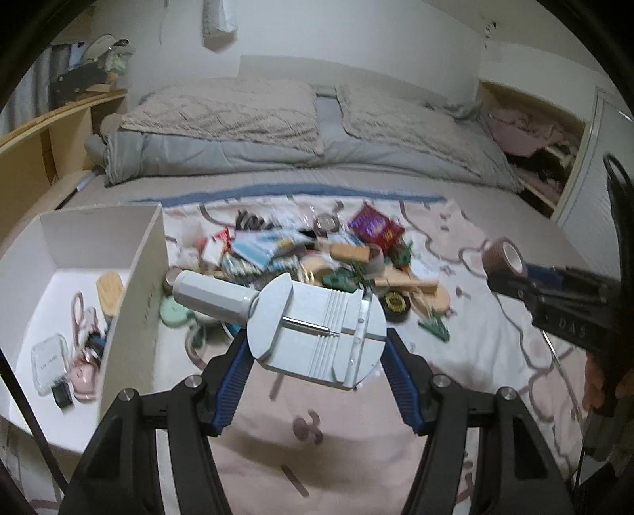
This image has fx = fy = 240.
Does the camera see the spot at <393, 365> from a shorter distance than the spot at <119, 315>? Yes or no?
Yes
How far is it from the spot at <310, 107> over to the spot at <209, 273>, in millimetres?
That's roughly 720 millimeters.
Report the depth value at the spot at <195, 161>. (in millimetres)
Roughly 566 millimeters from the viewpoint.
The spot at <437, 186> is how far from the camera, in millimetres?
I'd estimate 741 millimeters.
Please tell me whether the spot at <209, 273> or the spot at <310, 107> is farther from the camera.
Farther: the spot at <310, 107>
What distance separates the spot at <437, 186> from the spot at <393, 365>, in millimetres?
Around 836 millimeters, point to point.
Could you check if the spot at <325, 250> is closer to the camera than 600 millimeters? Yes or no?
Yes
